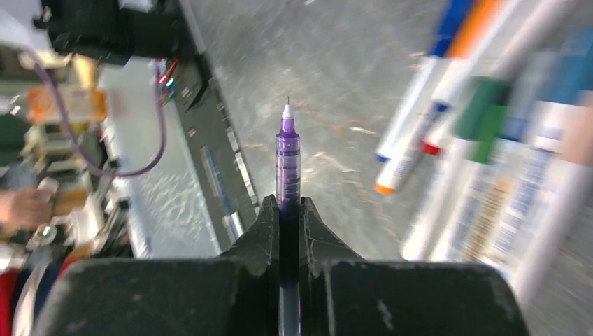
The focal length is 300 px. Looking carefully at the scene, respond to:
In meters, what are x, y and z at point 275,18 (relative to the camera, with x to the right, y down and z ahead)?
(-0.017, -0.136, 0.273)

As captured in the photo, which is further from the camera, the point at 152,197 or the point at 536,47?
the point at 152,197

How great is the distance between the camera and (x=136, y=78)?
1.865 ft

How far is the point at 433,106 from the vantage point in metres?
0.172

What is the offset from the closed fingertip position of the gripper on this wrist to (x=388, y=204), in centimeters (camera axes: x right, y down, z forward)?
(6.8, 0.8, 6.4)

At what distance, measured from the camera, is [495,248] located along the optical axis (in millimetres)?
162

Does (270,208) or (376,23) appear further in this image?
(376,23)

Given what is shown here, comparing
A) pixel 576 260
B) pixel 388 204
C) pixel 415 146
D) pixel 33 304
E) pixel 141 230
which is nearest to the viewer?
pixel 576 260

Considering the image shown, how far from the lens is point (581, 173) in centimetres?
13.7

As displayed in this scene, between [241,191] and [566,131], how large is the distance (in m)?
0.289

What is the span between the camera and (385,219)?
8.57 inches

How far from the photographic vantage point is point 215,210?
1.323ft

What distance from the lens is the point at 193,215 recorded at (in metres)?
0.459

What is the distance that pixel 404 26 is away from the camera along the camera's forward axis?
7.42 inches

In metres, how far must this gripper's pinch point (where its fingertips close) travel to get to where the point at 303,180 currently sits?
0.125

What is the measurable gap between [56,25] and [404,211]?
0.364 metres

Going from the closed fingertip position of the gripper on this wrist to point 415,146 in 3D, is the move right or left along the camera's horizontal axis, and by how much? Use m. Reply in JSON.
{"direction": "right", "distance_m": 0.077}

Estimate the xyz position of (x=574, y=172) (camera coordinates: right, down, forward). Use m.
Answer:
(0.129, 0.002, 0.138)

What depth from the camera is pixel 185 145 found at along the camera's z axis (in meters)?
0.444

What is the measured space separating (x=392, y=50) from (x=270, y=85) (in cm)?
12.9

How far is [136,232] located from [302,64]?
65.0cm

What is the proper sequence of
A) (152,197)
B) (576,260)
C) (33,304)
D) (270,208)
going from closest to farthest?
(270,208)
(576,260)
(152,197)
(33,304)

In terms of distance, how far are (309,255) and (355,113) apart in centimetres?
16.4

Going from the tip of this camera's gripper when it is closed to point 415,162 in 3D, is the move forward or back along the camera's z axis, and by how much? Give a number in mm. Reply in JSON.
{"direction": "forward", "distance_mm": 46}

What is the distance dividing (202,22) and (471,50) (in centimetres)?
32.0

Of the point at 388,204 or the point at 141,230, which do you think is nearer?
the point at 388,204

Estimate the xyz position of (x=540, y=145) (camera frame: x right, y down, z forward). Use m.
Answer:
(0.115, -0.011, 0.140)
